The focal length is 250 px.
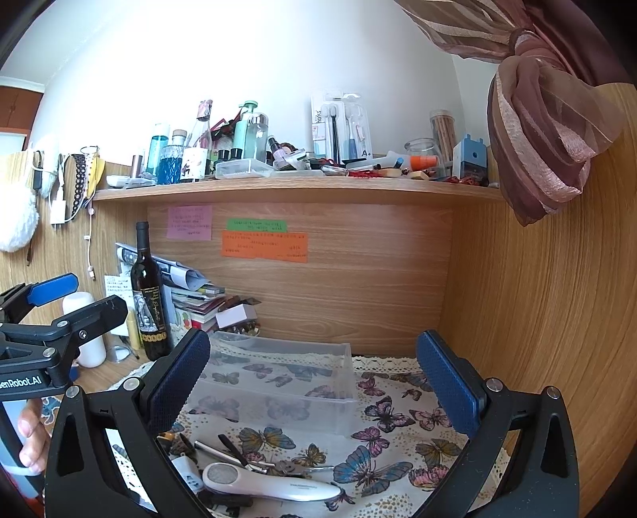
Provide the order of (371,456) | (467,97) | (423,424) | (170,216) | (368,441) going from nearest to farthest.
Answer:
(371,456) → (368,441) → (423,424) → (467,97) → (170,216)

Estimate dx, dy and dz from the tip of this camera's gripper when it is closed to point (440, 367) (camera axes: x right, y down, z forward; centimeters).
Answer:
(5.0, 0.4, -4.8)

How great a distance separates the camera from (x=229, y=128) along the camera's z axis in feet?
1.501

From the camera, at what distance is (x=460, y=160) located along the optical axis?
0.319 metres

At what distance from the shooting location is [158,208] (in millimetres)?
571

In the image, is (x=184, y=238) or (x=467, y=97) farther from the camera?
(x=184, y=238)

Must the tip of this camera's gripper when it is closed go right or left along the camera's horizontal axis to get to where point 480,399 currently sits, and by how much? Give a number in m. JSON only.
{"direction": "right", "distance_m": 0.051}

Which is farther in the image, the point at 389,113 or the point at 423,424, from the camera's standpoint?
the point at 389,113

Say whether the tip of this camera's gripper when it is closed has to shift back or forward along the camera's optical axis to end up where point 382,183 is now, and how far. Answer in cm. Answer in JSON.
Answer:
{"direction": "forward", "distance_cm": 15.3}

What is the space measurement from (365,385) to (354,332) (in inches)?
6.06

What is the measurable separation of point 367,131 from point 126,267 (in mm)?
640

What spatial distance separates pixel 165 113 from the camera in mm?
552

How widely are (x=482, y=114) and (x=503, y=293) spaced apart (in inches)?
14.54

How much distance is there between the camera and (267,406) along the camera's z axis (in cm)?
28.7

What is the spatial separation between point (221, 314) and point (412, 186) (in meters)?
0.445

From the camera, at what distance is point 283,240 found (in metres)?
0.537

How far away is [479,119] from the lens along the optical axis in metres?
0.366

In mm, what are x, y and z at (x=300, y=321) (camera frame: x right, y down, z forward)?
(-27, 131, 561)

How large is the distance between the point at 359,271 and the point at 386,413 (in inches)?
11.63

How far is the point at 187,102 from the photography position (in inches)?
21.18

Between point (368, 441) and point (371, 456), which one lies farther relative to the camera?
point (368, 441)

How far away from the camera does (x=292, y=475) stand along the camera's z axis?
21.3cm

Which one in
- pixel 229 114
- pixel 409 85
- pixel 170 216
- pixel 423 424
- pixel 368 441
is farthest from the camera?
pixel 170 216

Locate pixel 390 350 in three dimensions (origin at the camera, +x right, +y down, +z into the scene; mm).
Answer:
(186, 203, 537)

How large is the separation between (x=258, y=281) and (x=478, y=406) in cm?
53.8

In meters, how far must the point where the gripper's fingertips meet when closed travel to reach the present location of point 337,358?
0.382

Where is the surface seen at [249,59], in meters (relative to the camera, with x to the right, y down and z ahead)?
(-0.174, -0.570, 0.493)
